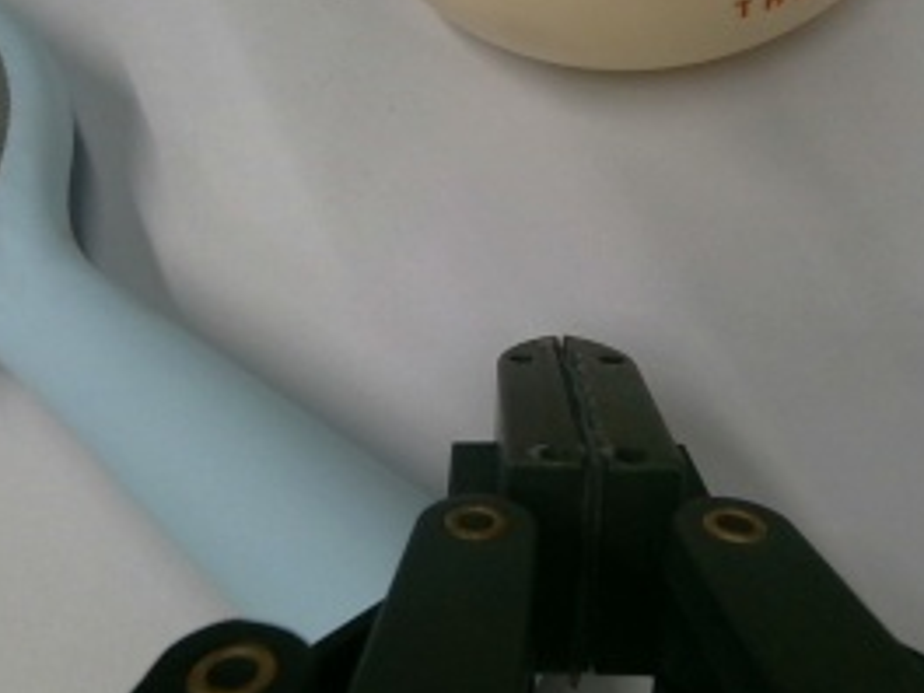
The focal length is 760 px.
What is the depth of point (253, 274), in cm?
13.1
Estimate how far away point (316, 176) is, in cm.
13.6
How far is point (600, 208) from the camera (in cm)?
12.7
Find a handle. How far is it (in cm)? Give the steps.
Location: (278, 505)
Edge pixels: (148, 506), (239, 373)
Span in pixels = √((239 - 148)² + (506 - 373)²) = 161 px
True span ≈ 2.4 cm
Distance from the camera = focal length · true span / span in pixels = 760 · 2.4 / 161 = 11.3 cm
